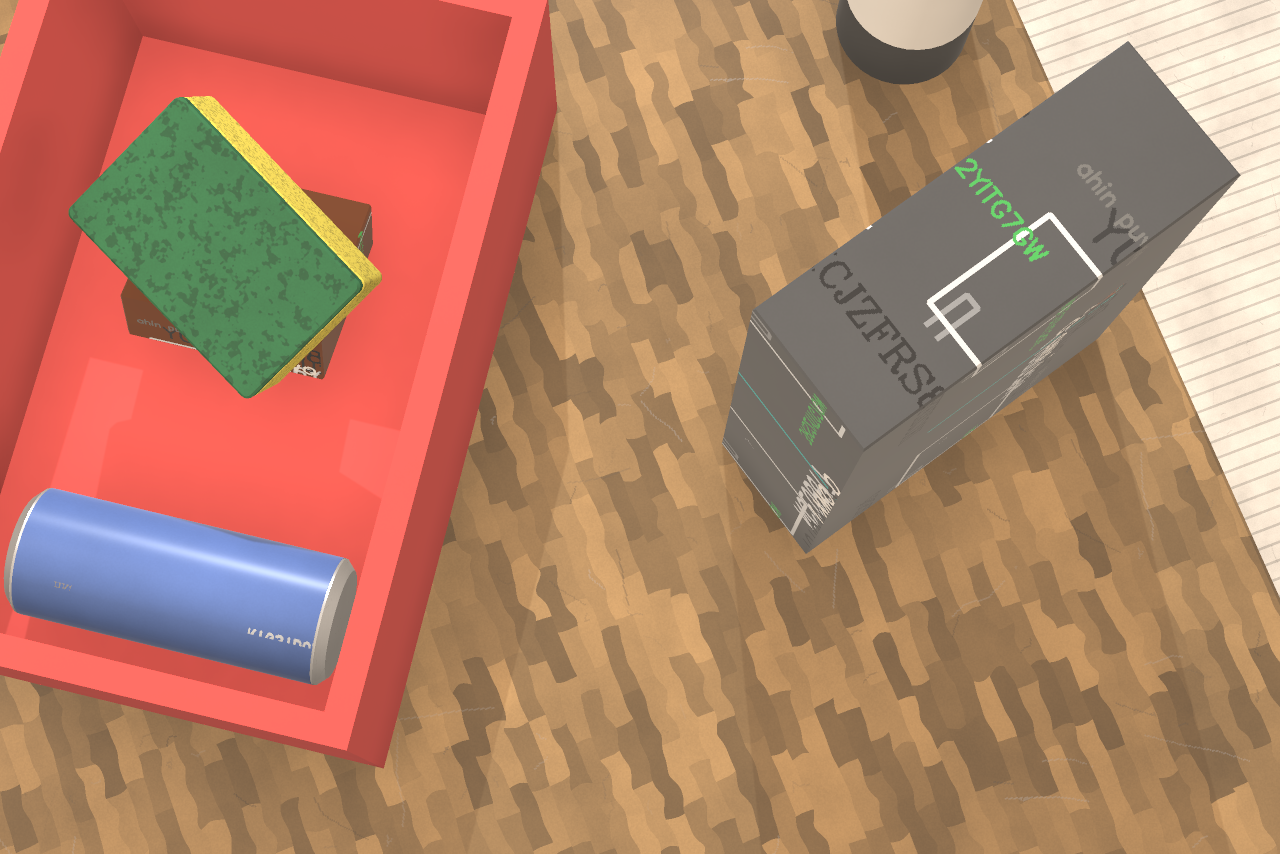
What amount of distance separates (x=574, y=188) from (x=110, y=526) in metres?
0.250

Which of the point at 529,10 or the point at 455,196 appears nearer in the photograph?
the point at 529,10

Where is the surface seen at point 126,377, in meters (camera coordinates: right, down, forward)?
(-0.222, -0.021, 0.898)

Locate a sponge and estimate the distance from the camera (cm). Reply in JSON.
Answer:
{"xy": [224, 244], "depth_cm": 80.8}

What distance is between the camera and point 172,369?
899 millimetres

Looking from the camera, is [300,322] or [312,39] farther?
[312,39]

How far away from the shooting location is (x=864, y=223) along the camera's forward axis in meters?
0.919

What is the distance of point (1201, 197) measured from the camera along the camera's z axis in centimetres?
69.6

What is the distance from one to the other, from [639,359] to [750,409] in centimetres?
12.0

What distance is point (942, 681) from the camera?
2.874 feet

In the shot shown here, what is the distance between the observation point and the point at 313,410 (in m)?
0.896

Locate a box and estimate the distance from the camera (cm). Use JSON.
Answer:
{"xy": [966, 294], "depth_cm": 68.8}

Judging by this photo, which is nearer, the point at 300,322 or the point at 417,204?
the point at 300,322

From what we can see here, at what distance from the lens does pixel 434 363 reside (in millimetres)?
780

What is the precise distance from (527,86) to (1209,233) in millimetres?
1143

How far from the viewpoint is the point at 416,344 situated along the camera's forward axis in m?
0.902

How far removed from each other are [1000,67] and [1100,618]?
251mm

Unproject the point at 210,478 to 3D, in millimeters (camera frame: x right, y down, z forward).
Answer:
(-184, 22, 889)

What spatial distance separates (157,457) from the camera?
2.922 ft
